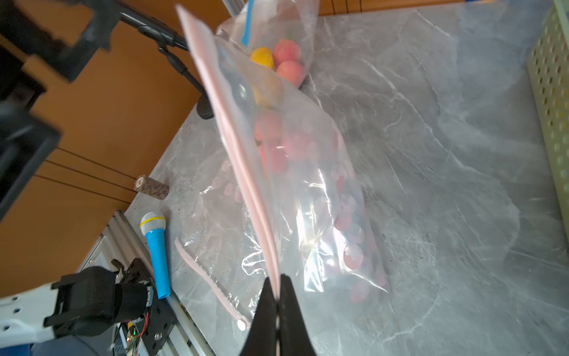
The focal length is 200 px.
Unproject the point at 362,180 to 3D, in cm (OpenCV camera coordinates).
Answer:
(13.6, 0.9, 32.2)

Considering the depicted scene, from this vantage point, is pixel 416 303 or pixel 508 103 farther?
pixel 508 103

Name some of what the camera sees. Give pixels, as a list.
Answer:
- pink zipper strip (247,173)

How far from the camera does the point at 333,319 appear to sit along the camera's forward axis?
26.8cm

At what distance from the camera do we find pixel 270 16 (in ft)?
1.144

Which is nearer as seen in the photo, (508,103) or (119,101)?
(508,103)

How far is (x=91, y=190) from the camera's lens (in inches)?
21.67

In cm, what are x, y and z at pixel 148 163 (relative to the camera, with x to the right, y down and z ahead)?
(-41.1, -3.2, 63.4)

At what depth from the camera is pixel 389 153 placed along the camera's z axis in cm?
31.9

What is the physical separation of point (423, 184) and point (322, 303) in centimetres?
21.1

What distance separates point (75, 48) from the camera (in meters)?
0.138

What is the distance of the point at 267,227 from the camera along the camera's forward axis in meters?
0.086

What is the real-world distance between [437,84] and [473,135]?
0.331 ft

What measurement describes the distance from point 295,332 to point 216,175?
1.454 feet

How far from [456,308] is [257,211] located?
278 mm

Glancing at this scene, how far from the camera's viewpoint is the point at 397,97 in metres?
0.349

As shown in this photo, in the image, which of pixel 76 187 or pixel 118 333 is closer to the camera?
pixel 118 333

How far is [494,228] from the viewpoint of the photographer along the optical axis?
23.3cm
